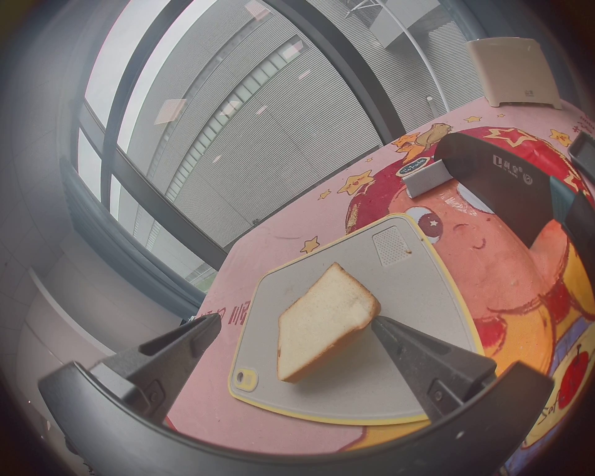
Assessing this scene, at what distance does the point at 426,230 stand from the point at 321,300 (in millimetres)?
125

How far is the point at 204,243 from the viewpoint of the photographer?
1207mm

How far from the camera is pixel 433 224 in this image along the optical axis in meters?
0.132

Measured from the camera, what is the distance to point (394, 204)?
18.9 cm

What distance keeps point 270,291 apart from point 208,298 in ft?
0.901

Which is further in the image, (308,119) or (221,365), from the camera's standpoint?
(308,119)

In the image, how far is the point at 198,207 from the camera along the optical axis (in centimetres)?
104.6

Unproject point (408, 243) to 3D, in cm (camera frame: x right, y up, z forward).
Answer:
(10.9, -0.5, 13.8)

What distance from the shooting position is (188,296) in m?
1.456

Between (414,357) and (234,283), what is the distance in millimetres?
352

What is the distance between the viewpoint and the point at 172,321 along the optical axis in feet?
7.494

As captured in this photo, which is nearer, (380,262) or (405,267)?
(405,267)

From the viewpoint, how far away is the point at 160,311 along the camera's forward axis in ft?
6.859

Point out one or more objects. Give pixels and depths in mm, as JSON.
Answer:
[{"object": "bread", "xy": [322, 320], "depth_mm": 113}]

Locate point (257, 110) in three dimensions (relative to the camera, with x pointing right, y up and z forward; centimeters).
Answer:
(-18.6, 60.4, 62.5)

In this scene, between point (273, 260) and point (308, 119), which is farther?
point (308, 119)

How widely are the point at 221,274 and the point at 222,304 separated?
0.158 m

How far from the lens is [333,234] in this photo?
23.3cm
